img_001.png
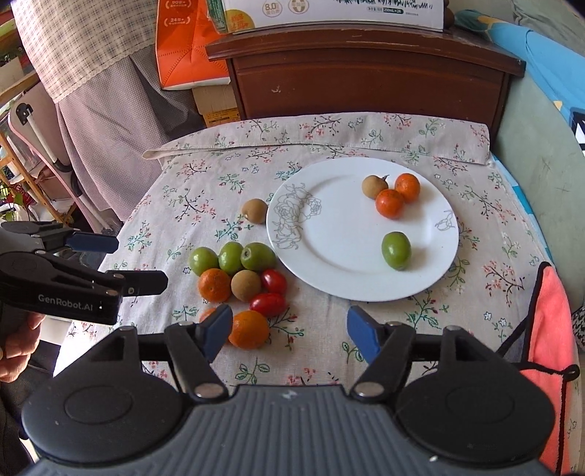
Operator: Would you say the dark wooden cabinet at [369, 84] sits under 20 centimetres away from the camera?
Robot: No.
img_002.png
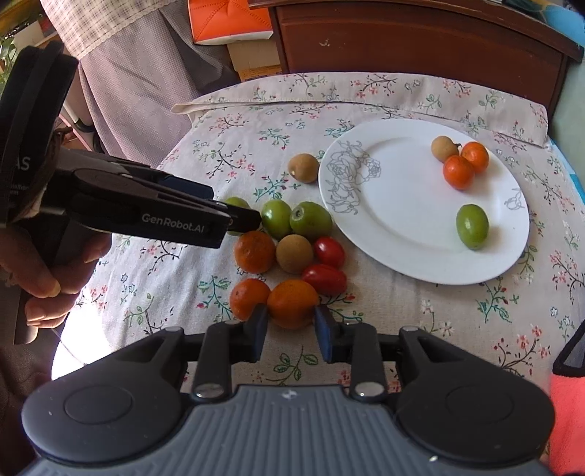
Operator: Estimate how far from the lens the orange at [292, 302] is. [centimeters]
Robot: Close to 14.5 centimetres.
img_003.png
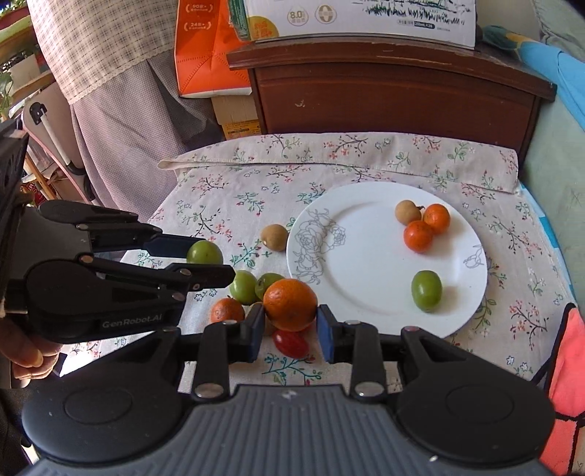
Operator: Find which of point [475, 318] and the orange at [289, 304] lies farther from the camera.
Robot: Point [475, 318], by depth.
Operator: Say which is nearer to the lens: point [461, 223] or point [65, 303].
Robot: Point [65, 303] is in front.
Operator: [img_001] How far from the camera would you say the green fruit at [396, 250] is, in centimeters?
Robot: 22.7 centimetres, roughly.
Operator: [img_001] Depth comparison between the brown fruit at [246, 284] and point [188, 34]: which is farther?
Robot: Point [188, 34] sits farther back.
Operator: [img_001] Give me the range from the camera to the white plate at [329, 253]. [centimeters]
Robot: The white plate at [329, 253] sits about 26.2 centimetres away.
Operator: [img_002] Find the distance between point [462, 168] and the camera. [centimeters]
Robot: About 20.0 centimetres from the camera.
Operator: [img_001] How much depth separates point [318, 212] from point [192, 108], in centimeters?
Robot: That's about 25.0 centimetres.
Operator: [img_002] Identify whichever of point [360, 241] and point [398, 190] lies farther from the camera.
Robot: Point [398, 190] is the more distant one.
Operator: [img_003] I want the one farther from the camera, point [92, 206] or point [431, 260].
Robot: I'd go with point [431, 260].
